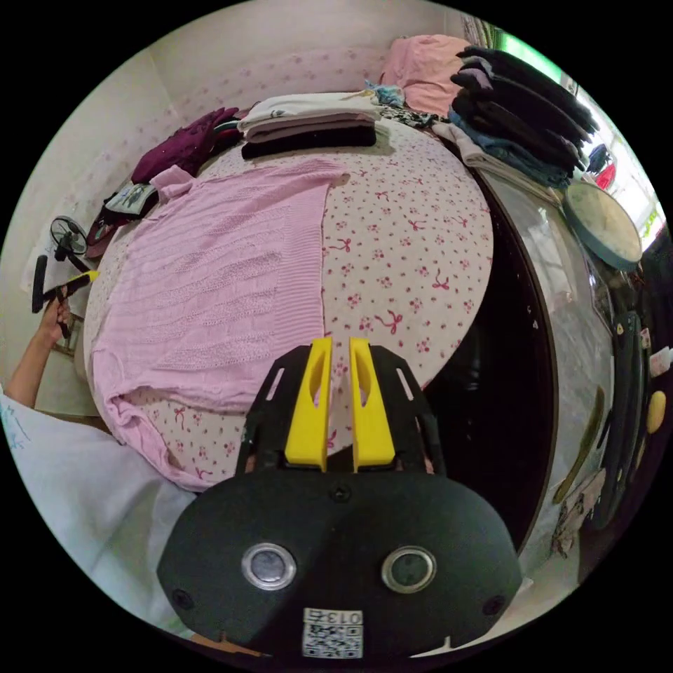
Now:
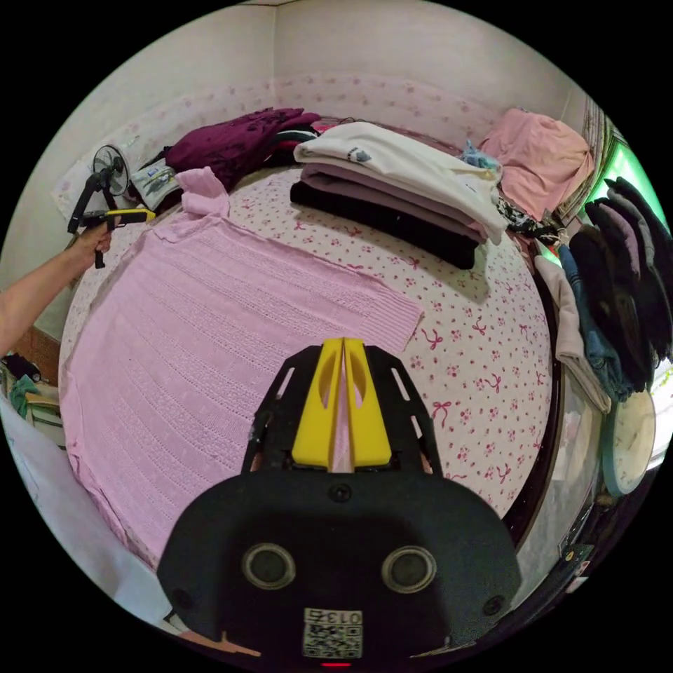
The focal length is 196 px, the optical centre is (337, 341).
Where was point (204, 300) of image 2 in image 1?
[212, 215]
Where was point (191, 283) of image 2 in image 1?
[197, 216]
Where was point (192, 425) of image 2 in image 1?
[225, 261]
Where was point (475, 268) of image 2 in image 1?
[378, 143]
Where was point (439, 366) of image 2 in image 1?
[371, 181]
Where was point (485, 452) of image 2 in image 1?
[433, 210]
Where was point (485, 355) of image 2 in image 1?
[402, 172]
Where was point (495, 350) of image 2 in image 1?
[410, 170]
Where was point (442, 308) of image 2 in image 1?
[361, 162]
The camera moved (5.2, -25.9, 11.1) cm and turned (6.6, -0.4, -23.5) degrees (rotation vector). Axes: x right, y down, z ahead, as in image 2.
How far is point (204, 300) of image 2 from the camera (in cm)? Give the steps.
In image 1: (212, 215)
Lens distortion: too large to triangulate
Estimated depth ≈ 24.9 cm
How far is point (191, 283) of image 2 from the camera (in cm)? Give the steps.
In image 1: (197, 216)
Lens distortion: too large to triangulate
Estimated depth ≈ 26.1 cm
